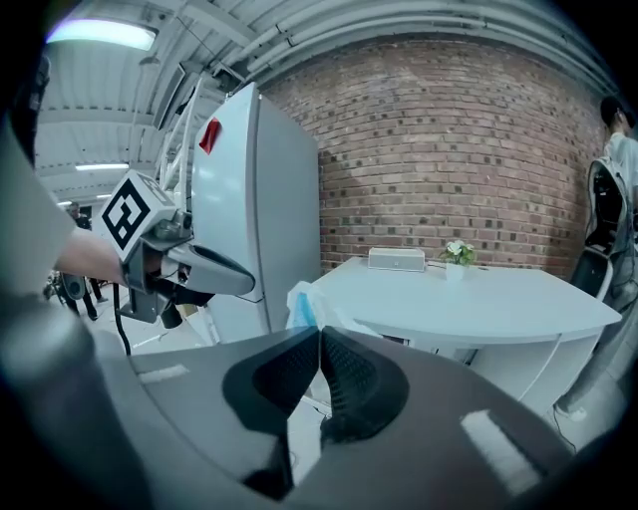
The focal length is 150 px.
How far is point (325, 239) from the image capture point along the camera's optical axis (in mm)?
1008

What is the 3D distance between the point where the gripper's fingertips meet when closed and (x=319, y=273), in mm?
869

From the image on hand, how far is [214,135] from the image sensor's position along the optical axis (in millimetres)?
459

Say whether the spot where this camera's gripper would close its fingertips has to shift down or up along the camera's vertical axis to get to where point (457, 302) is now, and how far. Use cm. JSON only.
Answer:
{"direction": "down", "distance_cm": 8.7}

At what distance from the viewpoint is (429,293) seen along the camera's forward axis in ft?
1.319

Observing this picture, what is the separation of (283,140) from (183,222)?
1.988ft

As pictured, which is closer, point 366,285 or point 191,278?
point 191,278

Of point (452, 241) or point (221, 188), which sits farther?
point (452, 241)

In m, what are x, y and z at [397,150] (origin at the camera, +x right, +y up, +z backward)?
(0.423, 0.573, -0.699)

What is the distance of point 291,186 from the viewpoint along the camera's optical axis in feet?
2.113

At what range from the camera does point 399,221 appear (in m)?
0.777

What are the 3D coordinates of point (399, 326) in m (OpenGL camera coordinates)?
(0.168, -0.159, -0.287)

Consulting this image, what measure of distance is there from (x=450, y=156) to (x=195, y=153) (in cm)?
134.0

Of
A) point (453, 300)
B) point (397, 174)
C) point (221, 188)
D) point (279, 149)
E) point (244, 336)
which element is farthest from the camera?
point (397, 174)

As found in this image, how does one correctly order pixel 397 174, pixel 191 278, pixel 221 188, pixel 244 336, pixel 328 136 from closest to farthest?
1. pixel 191 278
2. pixel 221 188
3. pixel 244 336
4. pixel 397 174
5. pixel 328 136

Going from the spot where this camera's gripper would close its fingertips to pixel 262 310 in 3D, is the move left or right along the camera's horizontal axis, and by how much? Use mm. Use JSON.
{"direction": "left", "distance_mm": 216}

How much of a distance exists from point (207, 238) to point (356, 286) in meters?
0.659

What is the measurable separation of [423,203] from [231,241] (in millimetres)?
917

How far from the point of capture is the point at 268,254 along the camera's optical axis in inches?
21.51

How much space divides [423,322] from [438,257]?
60.5cm

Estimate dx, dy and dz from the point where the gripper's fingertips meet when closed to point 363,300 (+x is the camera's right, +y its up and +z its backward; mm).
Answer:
(124, -80, -299)

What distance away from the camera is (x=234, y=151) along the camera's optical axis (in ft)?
1.382

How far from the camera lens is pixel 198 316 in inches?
43.75

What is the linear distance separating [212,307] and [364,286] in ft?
2.701

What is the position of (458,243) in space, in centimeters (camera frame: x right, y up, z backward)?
(48.7, 3.4, -43.1)

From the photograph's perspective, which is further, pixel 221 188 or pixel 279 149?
pixel 279 149

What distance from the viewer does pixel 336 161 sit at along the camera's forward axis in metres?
0.872
